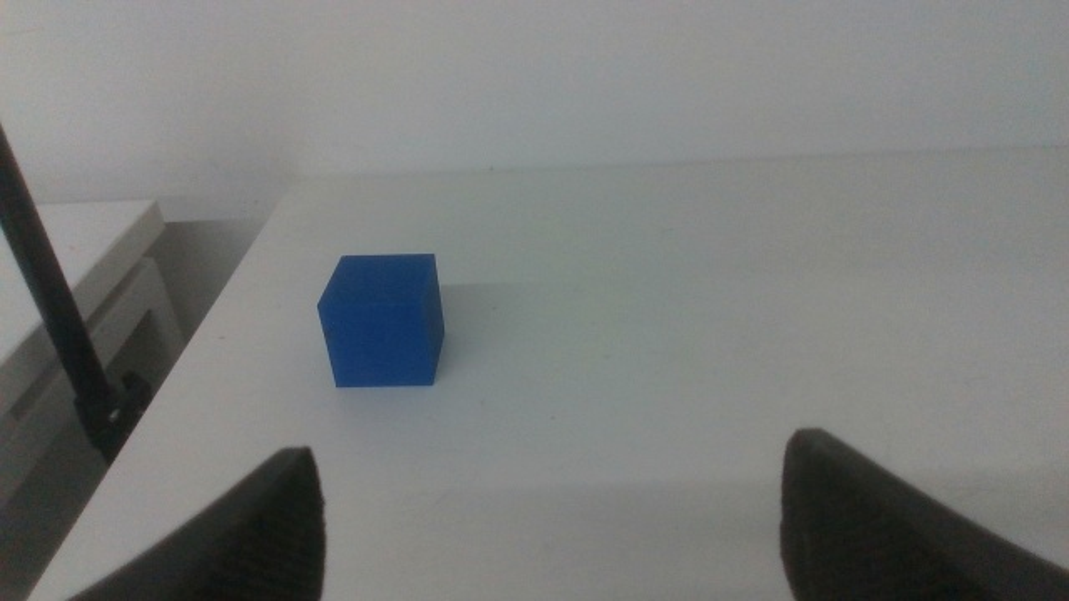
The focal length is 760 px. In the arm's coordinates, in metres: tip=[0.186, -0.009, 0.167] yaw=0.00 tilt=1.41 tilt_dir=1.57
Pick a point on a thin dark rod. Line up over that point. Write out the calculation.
Thin dark rod: at (24, 231)
Going straight down, the gripper lands: below the picture
Error right in the picture: about -0.269 m
Error up in the picture: about 0.274 m
Picture right, in the arm's axes = (cos(yaw), sin(yaw)) = (cos(0.00), sin(0.00)) = (1.000, 0.000)
Picture up, in the arm's axes = (-sin(yaw), cos(yaw)) = (0.000, 1.000)
Move = error right * picture right + error up * picture up = -0.269 * (1.000, 0.000) + 0.274 * (0.000, 1.000) = (-0.269, 0.274) m
New position = tip + move = (0.186, -0.009) + (-0.269, 0.274) = (-0.083, 0.265) m
Distance to move = sqrt((-0.269)^2 + 0.274^2) = 0.384 m
Lined up before moving (within 0.02 m)? 0.384 >= 0.02, so no
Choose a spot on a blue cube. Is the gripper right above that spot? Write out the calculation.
Blue cube: at (379, 301)
Going straight down, the gripper lands: below the picture
Error right in the picture: about -0.078 m
Error up in the picture: about 0.228 m
Picture right, in the arm's axes = (cos(yaw), sin(yaw)) = (cos(0.00), sin(0.00)) = (1.000, 0.000)
Picture up, in the arm's axes = (-sin(yaw), cos(yaw)) = (0.000, 1.000)
Move = error right * picture right + error up * picture up = -0.078 * (1.000, 0.000) + 0.228 * (0.000, 1.000) = (-0.078, 0.228) m
New position = tip + move = (0.186, -0.009) + (-0.078, 0.228) = (0.108, 0.219) m
Distance to move = sqrt((-0.078)^2 + 0.228^2) = 0.241 m
Lined up (within 0.02 m)? 0.241 >= 0.02, so no
